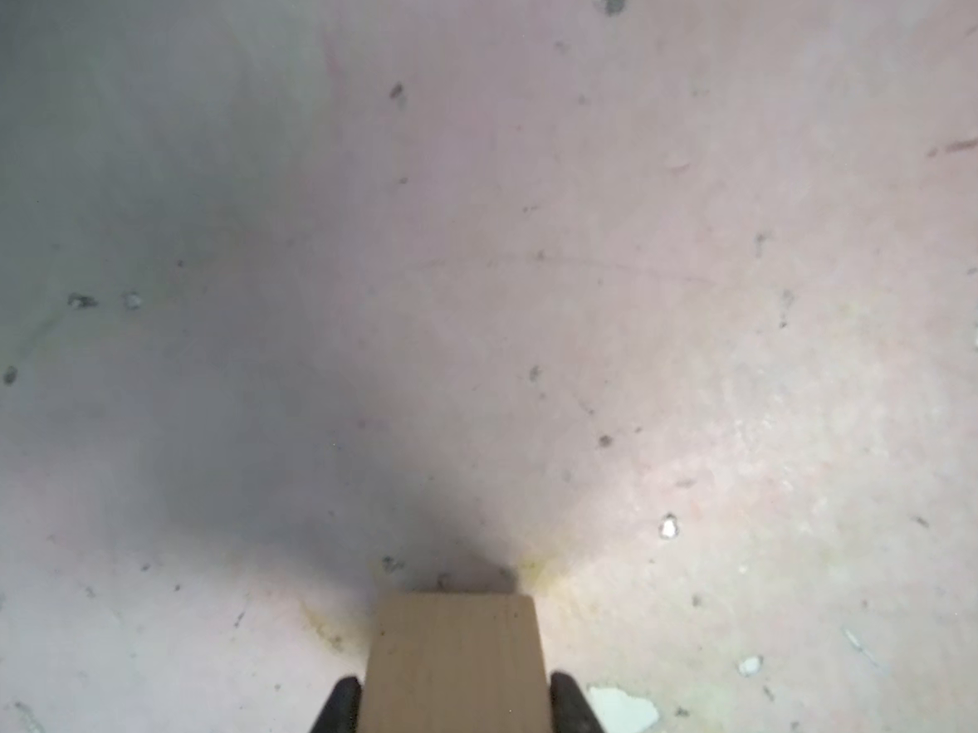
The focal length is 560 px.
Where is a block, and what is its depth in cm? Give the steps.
Position in the image: (452, 726)
Opposite edges: (359, 710), (550, 710)
Span in the image = 550 - 359 = 191 px
Actual span ≈ 2.8 cm
Distance = focal length * actual span / span in the image = 560 * 2.8 / 191 = 8.2 cm
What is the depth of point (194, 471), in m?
0.101
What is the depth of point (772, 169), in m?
0.076
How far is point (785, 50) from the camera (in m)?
0.071
